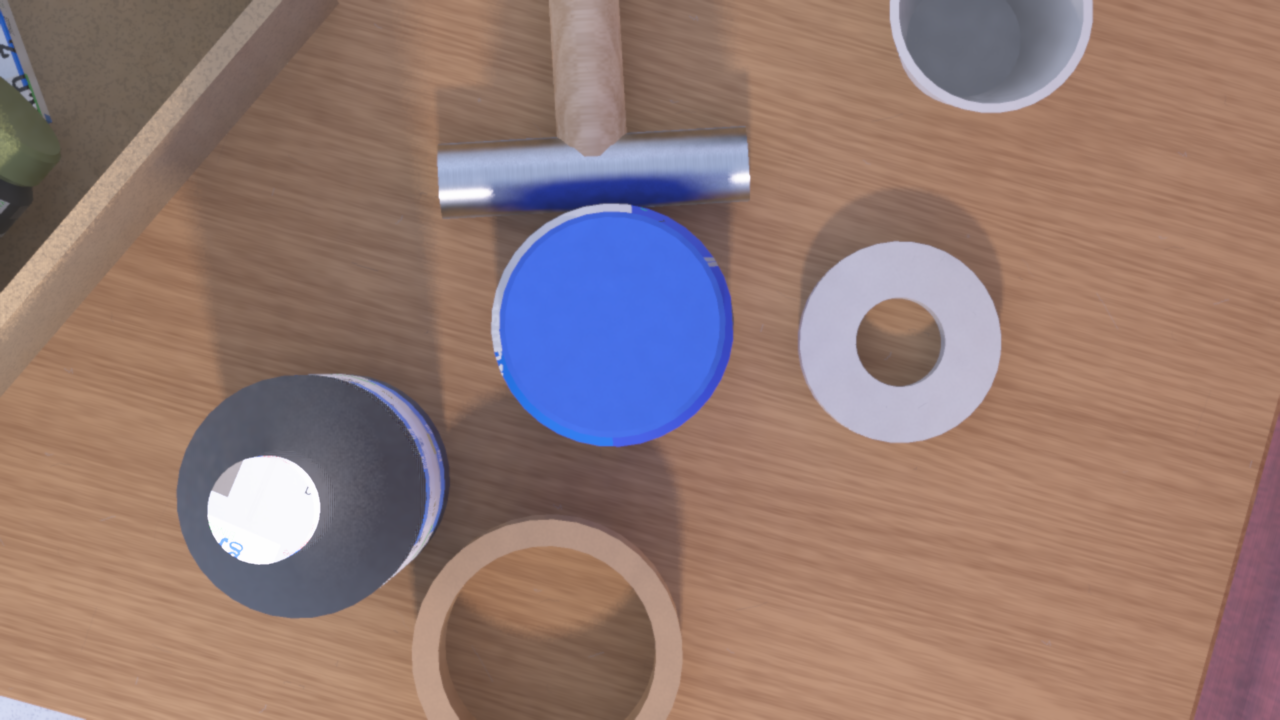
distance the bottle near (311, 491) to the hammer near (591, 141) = 0.31 meters
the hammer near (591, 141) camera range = 1.34 meters
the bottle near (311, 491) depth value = 1.06 meters
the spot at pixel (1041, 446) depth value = 1.36 meters
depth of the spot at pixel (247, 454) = 1.13 meters
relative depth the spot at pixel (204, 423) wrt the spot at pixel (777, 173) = -0.19 meters
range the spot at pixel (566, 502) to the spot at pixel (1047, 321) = 0.19 meters
